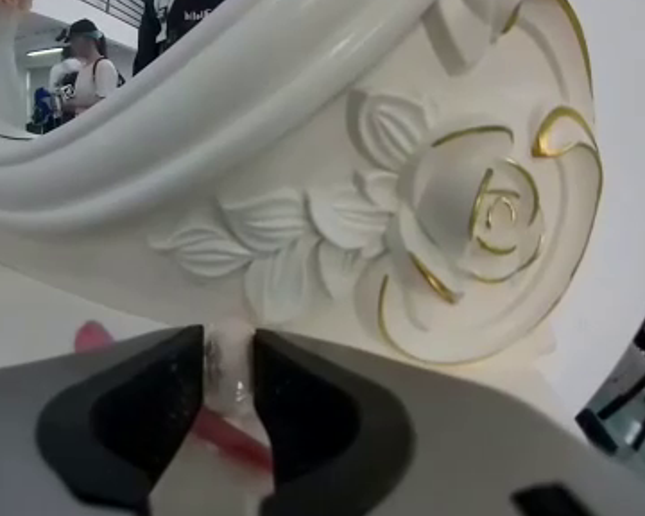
### Tell me the distance between the camera and the pink makeup stick at x=233, y=439.
0.096 m

### Is point x=452, y=318 or point x=174, y=68 the nearer one?
Point x=174, y=68

### Let me check the distance from point x=452, y=318 to the pink makeup stick at x=233, y=439.
0.107 m

### From where the camera stands, is point x=450, y=151 or point x=137, y=95 closer?
Point x=137, y=95

